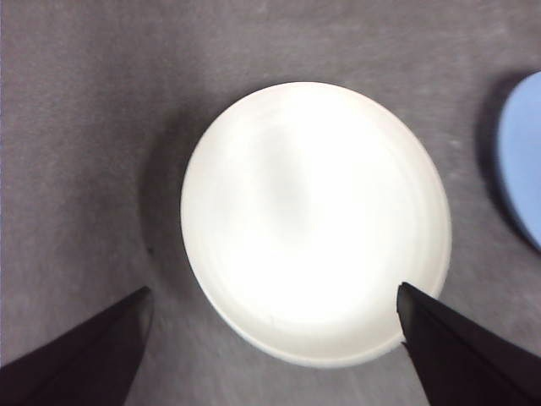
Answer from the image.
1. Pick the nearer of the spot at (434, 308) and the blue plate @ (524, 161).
Should be the spot at (434, 308).
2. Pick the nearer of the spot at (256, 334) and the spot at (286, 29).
Should be the spot at (256, 334).
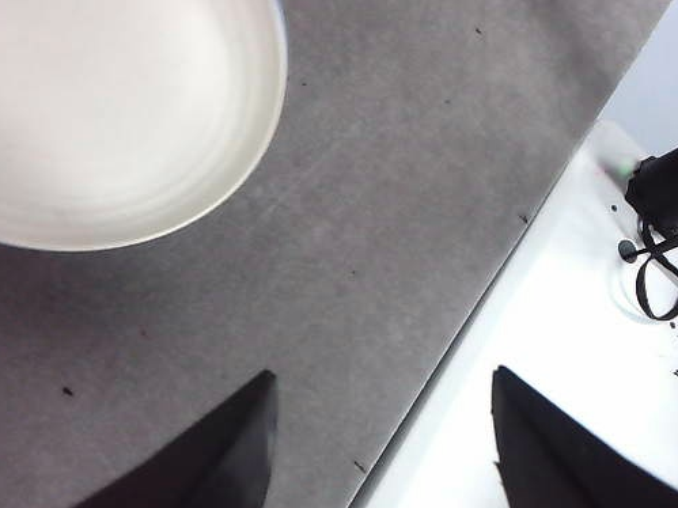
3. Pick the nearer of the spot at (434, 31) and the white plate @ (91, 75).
Should be the white plate @ (91, 75).
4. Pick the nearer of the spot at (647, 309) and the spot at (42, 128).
Should be the spot at (42, 128).
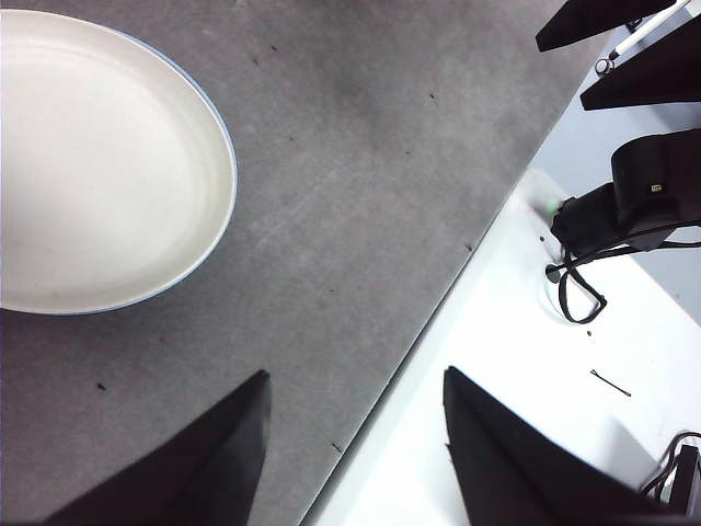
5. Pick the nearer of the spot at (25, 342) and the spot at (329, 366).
Should be the spot at (25, 342).
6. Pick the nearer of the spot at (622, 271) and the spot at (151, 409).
Should be the spot at (151, 409).
